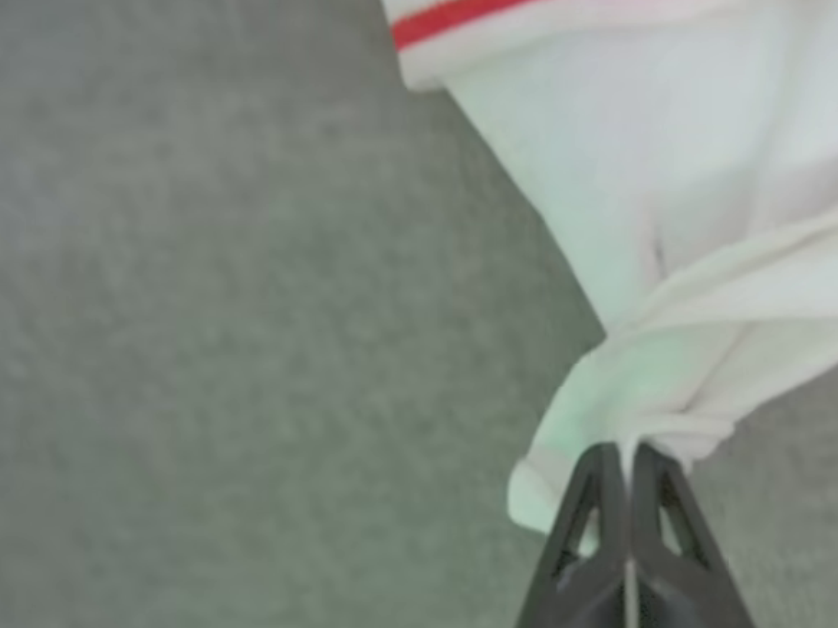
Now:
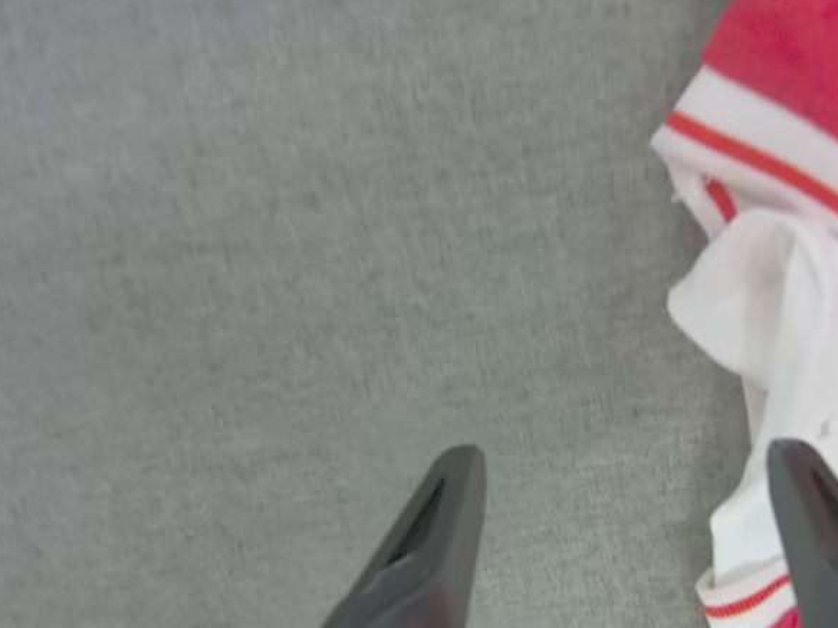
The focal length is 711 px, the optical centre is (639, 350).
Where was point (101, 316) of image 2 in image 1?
out of view
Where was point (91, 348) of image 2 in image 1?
out of view
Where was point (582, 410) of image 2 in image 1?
[261, 135]
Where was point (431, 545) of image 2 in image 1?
on the gripper
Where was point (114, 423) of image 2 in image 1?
out of view
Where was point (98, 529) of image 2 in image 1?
out of view
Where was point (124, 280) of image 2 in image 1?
out of view
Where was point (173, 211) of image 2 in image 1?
out of view
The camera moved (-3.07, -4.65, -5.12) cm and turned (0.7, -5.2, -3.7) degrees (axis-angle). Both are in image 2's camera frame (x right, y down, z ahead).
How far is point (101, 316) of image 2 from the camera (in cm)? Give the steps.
Same point in image 1: out of view, so can't triangulate
Depth ≈ 16.1 cm
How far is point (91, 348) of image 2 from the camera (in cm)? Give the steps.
Same point in image 1: out of view, so can't triangulate
Depth ≈ 16.2 cm
